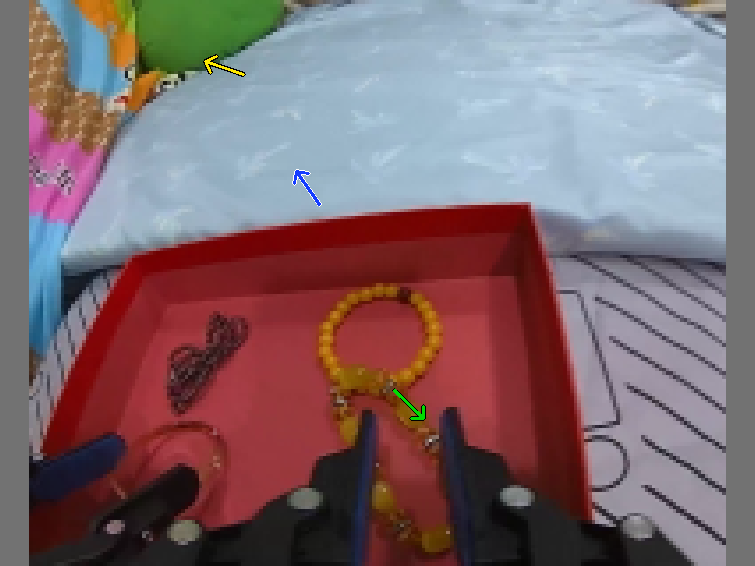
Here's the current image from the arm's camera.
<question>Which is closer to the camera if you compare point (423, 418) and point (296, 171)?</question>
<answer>Point (423, 418)</answer>
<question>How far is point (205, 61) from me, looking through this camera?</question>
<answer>Approximately 67.2 cm</answer>
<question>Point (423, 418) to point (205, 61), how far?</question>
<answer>Approximately 82.0 cm</answer>
